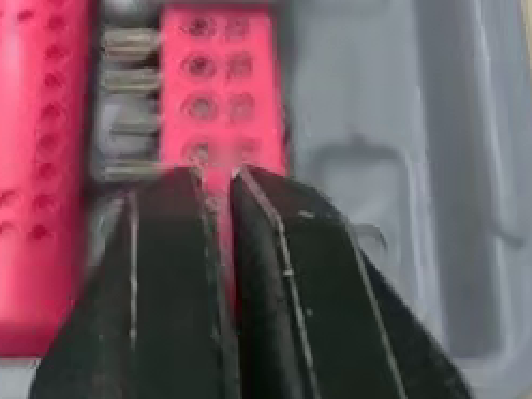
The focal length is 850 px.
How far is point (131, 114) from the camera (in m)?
0.12
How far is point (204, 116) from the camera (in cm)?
11.6
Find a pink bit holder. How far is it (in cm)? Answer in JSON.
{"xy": [224, 91], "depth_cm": 11.7}
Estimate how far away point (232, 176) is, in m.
0.11
